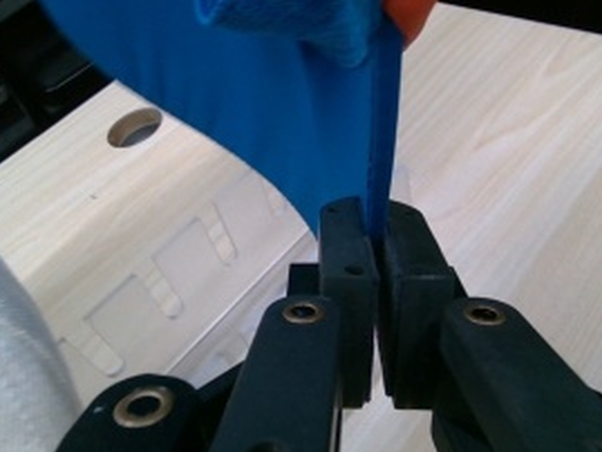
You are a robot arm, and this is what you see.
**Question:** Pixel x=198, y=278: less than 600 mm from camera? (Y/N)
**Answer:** Y

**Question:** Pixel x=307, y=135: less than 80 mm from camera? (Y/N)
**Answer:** N

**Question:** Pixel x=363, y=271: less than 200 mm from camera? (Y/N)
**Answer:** Y

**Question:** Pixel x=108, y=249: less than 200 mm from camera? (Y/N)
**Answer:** N

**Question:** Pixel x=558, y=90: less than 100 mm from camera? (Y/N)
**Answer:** N

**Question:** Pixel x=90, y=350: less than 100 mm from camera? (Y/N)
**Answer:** N

